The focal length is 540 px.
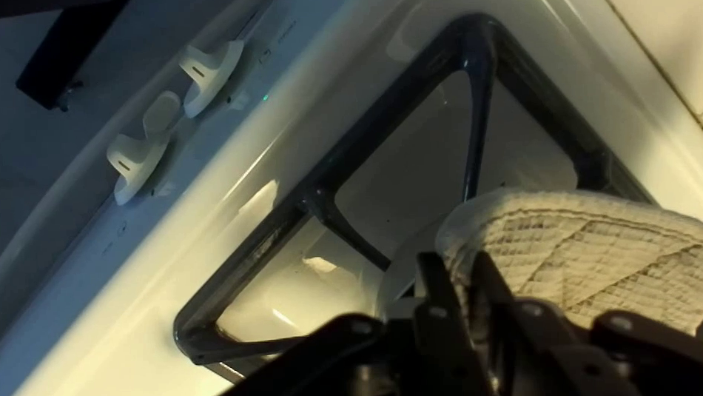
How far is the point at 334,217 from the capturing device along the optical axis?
29.7 centimetres

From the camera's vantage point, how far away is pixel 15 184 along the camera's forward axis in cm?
119.3

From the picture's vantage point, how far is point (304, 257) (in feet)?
1.154

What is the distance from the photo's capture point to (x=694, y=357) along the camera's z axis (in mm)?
105

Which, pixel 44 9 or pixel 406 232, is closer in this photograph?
pixel 406 232

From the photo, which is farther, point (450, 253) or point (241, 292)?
point (241, 292)

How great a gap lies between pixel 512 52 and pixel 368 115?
83 millimetres

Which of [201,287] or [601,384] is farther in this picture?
[201,287]

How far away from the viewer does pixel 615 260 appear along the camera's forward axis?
17.3 centimetres

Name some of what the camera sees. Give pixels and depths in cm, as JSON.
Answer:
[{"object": "mitt", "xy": [593, 256], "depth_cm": 17.2}]

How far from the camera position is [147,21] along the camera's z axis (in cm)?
106.3

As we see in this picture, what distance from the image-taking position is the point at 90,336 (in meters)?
0.318

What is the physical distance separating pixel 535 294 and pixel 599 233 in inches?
1.09

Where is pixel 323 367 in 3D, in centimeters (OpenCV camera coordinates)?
(-0.5, 3.3, 10.4)

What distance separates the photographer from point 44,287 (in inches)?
16.41

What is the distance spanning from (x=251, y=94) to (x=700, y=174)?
27.2 cm

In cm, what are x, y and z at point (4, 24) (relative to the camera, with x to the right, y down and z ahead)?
(-66.4, -33.3, 106.9)

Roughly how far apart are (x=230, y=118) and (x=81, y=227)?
0.208 meters
